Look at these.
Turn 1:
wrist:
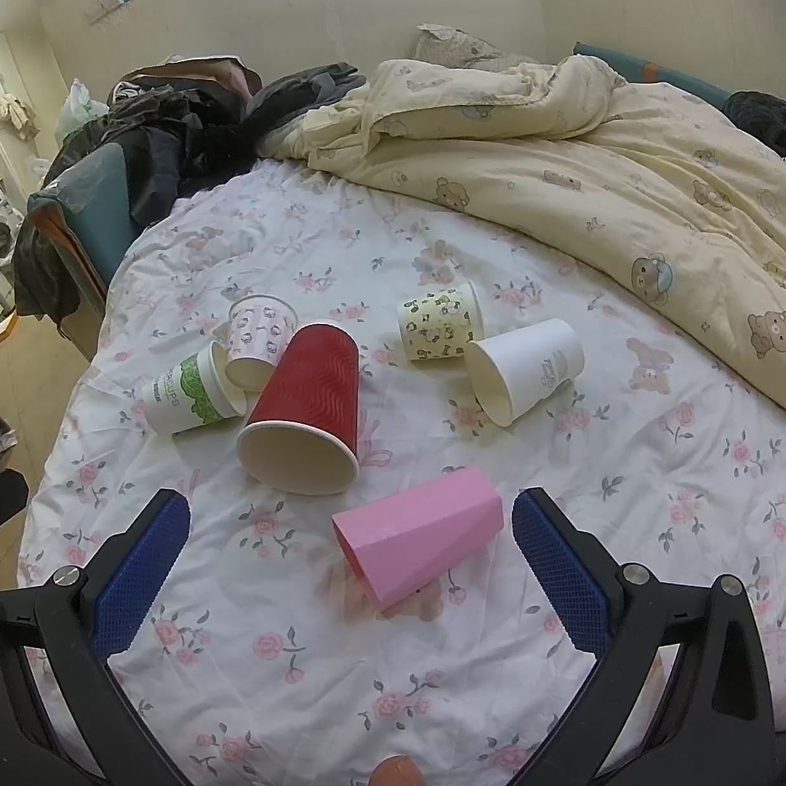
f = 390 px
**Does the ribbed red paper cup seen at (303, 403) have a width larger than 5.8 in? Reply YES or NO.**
NO

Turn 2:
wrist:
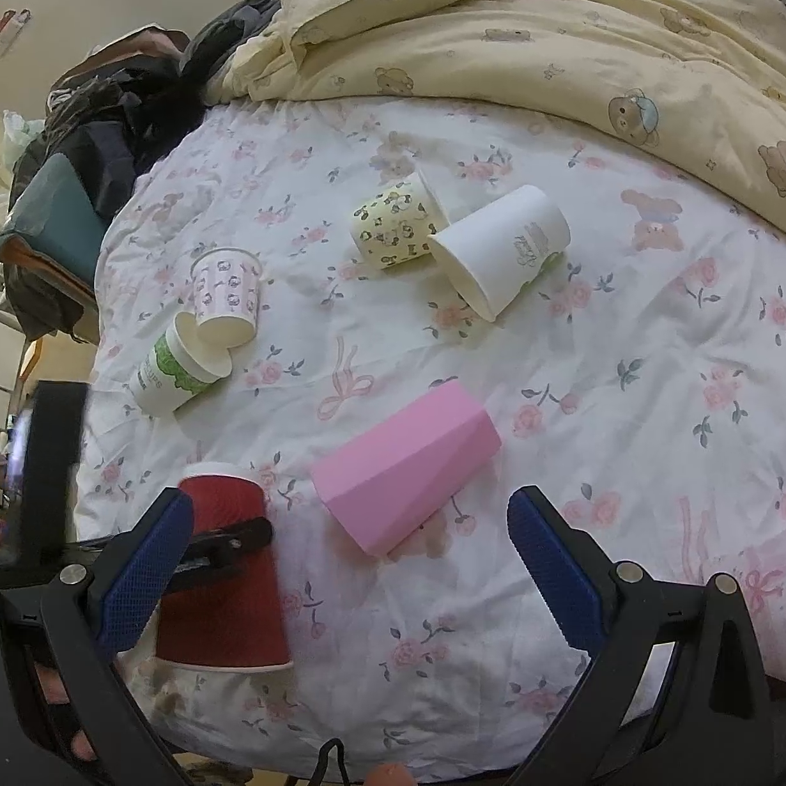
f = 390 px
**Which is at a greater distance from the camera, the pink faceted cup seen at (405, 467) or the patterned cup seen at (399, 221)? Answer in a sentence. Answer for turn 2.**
The patterned cup lies farther out.

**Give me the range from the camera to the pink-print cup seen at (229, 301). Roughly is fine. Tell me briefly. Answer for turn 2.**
Somewhere near 12 in.

